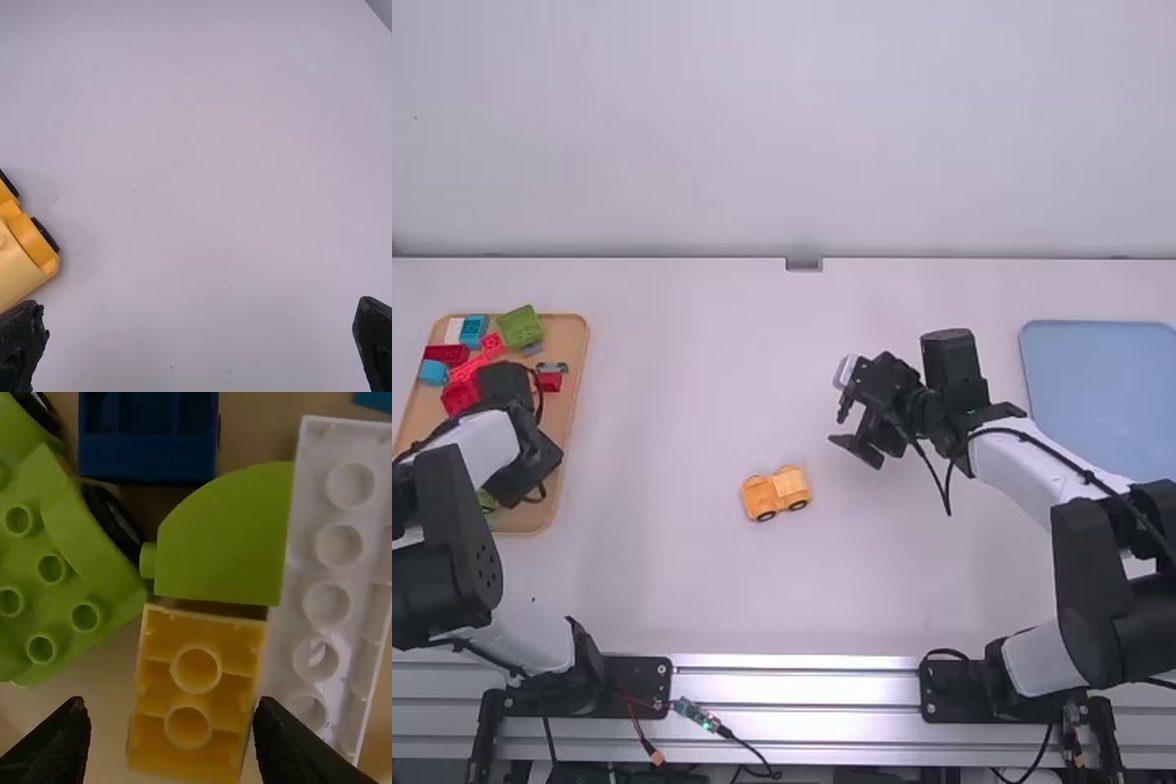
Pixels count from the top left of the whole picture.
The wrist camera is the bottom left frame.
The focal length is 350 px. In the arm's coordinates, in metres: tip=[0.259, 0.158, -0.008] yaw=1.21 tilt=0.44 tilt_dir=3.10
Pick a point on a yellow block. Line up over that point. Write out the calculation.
Yellow block: at (197, 698)
Where the gripper would land: (170, 716)
Error right in the image ≈ 0.008 m
Error up in the image ≈ 0.009 m
Image right, in the arm's axes = (cos(yaw), sin(yaw)) = (cos(1.21), sin(1.21)) = (0.353, 0.936)
Image up, in the arm's axes = (-sin(yaw), cos(yaw)) = (-0.936, 0.353)
Move = error right * image right + error up * image up = 0.008 * (0.353, 0.936) + 0.009 * (-0.936, 0.353) = (-0.006, 0.011) m
Target = tip + move = (0.259, 0.158) + (-0.006, 0.011) = (0.253, 0.169) m
Length of the move = sqrt((-0.006)^2 + 0.011^2) = 0.013 m
Lined up before the move (within 0.02 m)? 0.013 < 0.02, so yes
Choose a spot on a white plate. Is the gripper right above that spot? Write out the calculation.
White plate: at (342, 586)
Where the gripper would land: (170, 716)
Error right in the image ≈ 0.047 m
Error up in the image ≈ 0.035 m
Image right, in the arm's axes = (cos(yaw), sin(yaw)) = (cos(1.21), sin(1.21)) = (0.353, 0.936)
Image up, in the arm's axes = (-sin(yaw), cos(yaw)) = (-0.936, 0.353)
Move = error right * image right + error up * image up = 0.047 * (0.353, 0.936) + 0.035 * (-0.936, 0.353) = (-0.016, 0.056) m
Target = tip + move = (0.259, 0.158) + (-0.016, 0.056) = (0.243, 0.214) m
Length of the move = sqrt((-0.016)^2 + 0.056^2) = 0.058 m
Lined up (within 0.02 m)? 0.058 >= 0.02, so no
